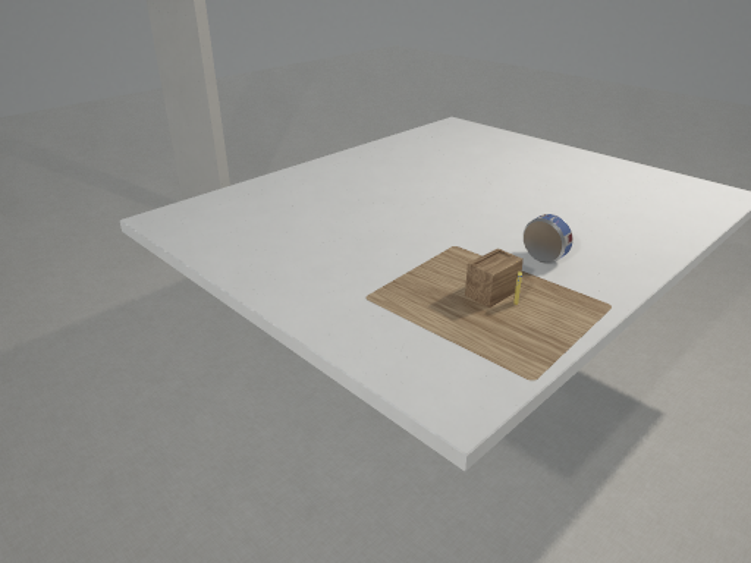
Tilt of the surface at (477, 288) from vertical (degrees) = 0 degrees
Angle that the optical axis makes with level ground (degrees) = 31 degrees
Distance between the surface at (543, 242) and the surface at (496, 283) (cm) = 18cm
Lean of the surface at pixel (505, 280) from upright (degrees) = 0 degrees
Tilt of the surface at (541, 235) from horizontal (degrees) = 90 degrees
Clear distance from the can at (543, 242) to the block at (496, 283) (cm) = 11cm
